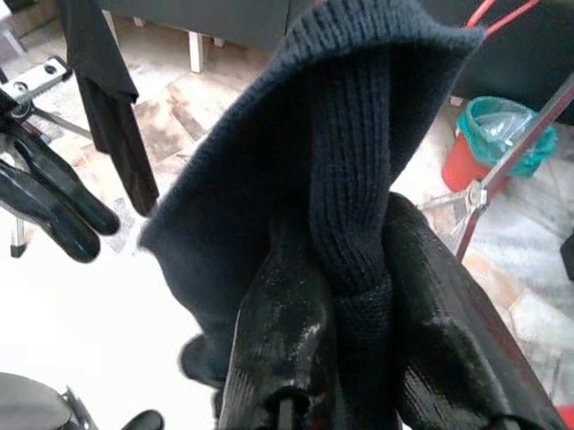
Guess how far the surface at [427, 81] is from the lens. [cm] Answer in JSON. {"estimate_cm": 6.1}
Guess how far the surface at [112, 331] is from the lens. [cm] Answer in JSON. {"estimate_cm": 77.6}
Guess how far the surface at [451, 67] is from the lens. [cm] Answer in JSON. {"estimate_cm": 6.0}
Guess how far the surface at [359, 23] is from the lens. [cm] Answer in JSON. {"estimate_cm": 5.4}
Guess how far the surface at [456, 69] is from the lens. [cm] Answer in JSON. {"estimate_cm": 6.1}
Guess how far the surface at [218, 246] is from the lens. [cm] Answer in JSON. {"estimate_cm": 9.6}
